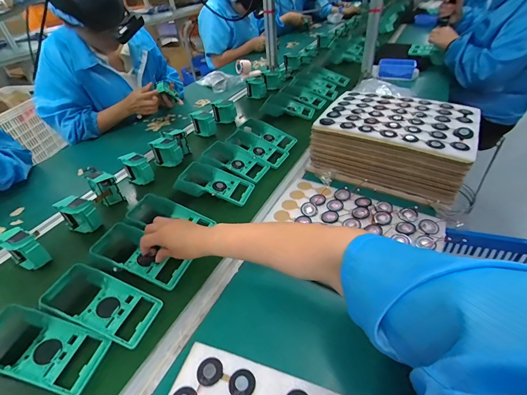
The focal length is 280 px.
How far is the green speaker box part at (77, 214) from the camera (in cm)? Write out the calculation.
Opposite edges: (68, 196), (93, 231)
Actual size ≈ 9.3 cm
Apparent size = sqrt((93 - 68)^2 + (231 - 196)^2) = 43 px
Distance = focal length * actual size / apparent size = 280 * 9.3 / 43 = 60.6 cm
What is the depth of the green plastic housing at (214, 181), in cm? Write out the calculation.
Opposite edges: (180, 173), (248, 198)
Actual size ≈ 17.5 cm
Apparent size = sqrt((248 - 180)^2 + (198 - 173)^2) = 72 px
Distance = focal length * actual size / apparent size = 280 * 17.5 / 72 = 68.1 cm
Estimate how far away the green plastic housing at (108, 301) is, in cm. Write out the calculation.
Opposite edges: (54, 282), (150, 326)
Actual size ≈ 17.3 cm
Apparent size = sqrt((150 - 54)^2 + (326 - 282)^2) = 106 px
Distance = focal length * actual size / apparent size = 280 * 17.3 / 106 = 45.7 cm
